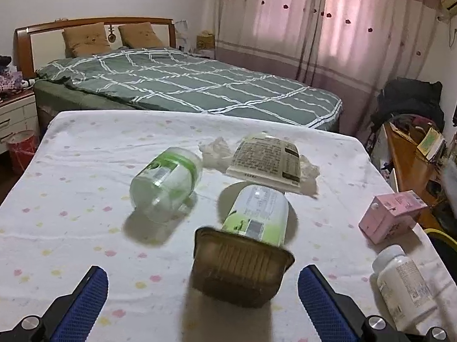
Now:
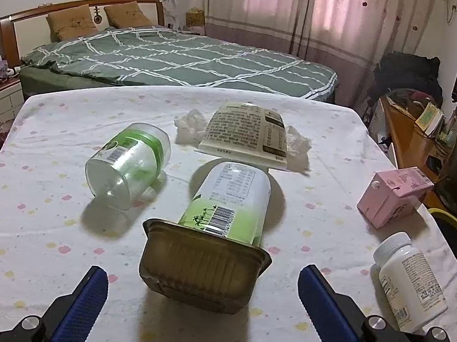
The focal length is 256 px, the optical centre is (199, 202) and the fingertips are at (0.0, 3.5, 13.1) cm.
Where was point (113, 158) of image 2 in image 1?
[158, 177]
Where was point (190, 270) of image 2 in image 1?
[235, 266]
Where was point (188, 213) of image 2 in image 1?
[228, 224]
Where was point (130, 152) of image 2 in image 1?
[172, 172]
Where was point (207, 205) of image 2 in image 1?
[243, 218]
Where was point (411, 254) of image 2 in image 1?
[403, 261]
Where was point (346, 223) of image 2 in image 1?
[349, 238]
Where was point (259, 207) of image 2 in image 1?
[281, 222]
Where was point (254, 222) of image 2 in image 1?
[279, 233]
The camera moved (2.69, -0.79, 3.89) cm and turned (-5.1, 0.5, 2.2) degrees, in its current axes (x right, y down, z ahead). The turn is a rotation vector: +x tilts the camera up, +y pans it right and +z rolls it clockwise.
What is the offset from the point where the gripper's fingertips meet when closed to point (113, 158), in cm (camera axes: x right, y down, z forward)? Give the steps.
Match in image 1: (158, 177)
Lens distortion: too large to triangulate
Depth by eye ~ 19.3 cm
Right of the camera ~ -6.8 cm
Down from the camera ~ -3.5 cm
Offset = (right, down, depth) - fingertips = (-6.8, -3.5, 19.3) - (0.0, 3.5, 13.1) = (-6.8, -7.0, 6.2) cm
Between the fingers? no
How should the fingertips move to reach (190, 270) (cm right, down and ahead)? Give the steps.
Match in image 1: (235, 266)
Lens distortion: small
Without the rotation = (235, 266) rotated by (5.1, -0.5, -2.2) degrees = (234, 241)
Parallax in x = 234 - 190 = 44 px
Pixels from centre = 234 - 199 = 35 px
Depth = (focal length * move right - pixels from centre * move ahead) / parallax = (256 * 2.69 - 35 * 3.89) / 44 = (688.64 - 136.15) / 44 = 552.49 / 44 = 12.6 cm
Right of the camera = (x - centre x) * depth / focal length = (190 - 199) * 12.6 / 256 = -0.4 cm
Down from the camera = (y - centre y) * depth / focal length = (270 - 202) * 12.6 / 256 = 3.3 cm
Offset = (right, down, depth) - fingertips = (-0.4, 3.3, 12.6) - (0.0, 3.5, 13.1) = (-0.4, -0.2, -0.5) cm
Between the fingers? yes
